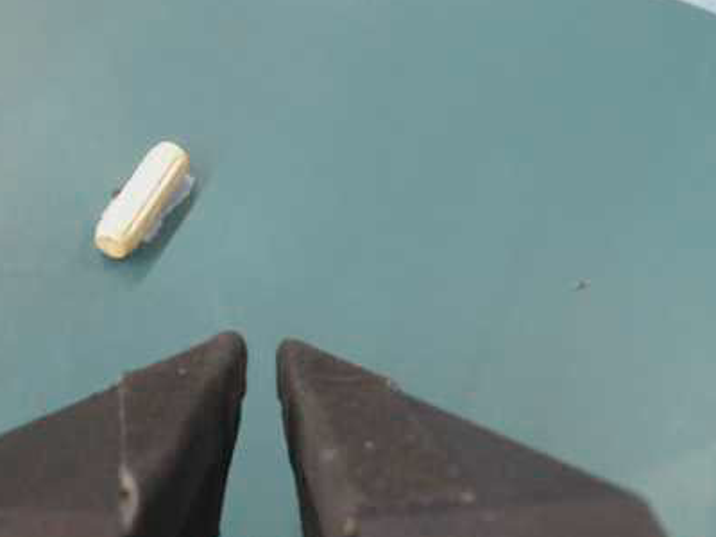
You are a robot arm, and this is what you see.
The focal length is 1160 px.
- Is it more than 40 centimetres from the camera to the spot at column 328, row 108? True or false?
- False
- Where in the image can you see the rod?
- column 144, row 199
